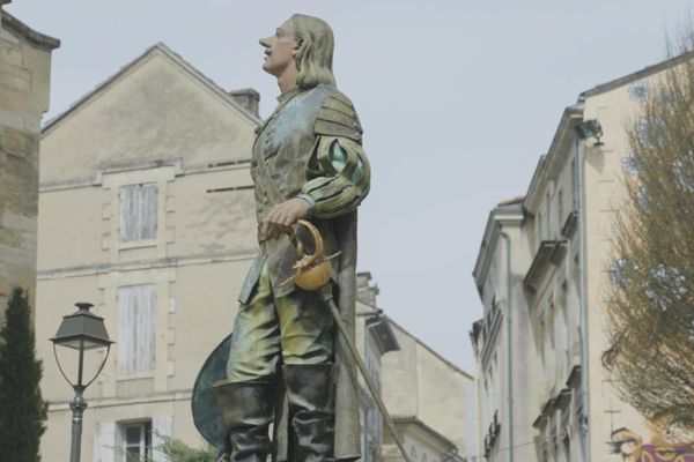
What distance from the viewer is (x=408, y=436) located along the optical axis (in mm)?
67250

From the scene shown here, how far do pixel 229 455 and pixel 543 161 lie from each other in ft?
106

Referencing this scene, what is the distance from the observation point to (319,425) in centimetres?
827

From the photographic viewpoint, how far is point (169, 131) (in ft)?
150

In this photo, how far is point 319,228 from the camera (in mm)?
8453

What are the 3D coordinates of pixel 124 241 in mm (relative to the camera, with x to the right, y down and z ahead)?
(-5081, 251, 46688)

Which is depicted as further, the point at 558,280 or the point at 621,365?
the point at 558,280

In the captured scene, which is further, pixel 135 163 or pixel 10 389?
pixel 135 163

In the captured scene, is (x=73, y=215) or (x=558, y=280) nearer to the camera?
(x=558, y=280)

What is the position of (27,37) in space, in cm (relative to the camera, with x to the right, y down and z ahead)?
(-397, -241, 2541)

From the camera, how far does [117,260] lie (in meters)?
46.5

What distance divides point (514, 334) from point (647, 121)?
58.2 feet

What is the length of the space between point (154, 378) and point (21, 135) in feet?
66.8

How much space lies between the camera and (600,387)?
34906mm

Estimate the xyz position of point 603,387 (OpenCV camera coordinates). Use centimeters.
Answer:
(437, 267, 3488)

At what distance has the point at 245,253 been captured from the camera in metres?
45.1

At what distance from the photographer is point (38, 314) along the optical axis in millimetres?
46562

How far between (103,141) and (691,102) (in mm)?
21875

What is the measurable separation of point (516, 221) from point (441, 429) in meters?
27.9

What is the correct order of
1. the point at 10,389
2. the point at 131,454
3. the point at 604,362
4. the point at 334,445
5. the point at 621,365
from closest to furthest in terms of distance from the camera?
the point at 334,445, the point at 10,389, the point at 621,365, the point at 604,362, the point at 131,454

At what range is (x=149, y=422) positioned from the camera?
44.8m

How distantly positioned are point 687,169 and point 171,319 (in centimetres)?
2078

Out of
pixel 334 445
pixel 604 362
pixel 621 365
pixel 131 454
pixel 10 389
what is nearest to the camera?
pixel 334 445
